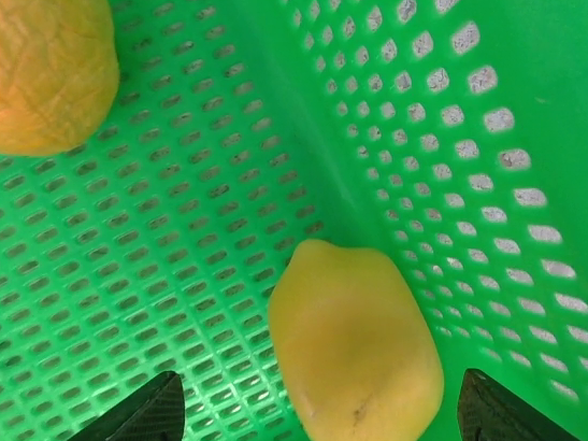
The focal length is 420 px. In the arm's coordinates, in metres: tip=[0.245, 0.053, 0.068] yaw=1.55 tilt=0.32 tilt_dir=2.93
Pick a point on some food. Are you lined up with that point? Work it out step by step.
Food: at (355, 347)
Going straight down, the gripper lands at: (316, 354)
Error right in the picture ≈ 0.011 m
Error up in the picture ≈ 0.001 m
Picture right, in the arm's axes = (cos(yaw), sin(yaw)) = (cos(1.55), sin(1.55)) = (0.021, 1.000)
Picture up, in the arm's axes = (-sin(yaw), cos(yaw)) = (-1.000, 0.021)
Move = error right · picture right + error up · picture up = 0.011 · (0.021, 1.000) + 0.001 · (-1.000, 0.021) = (-0.001, 0.011) m
New position = tip + move = (0.245, 0.053) + (-0.001, 0.011) = (0.244, 0.064) m
Length of the move = √((-0.001)² + 0.011²) = 0.011 m
Lined up (within 0.02 m)? 0.011 < 0.02, so yes
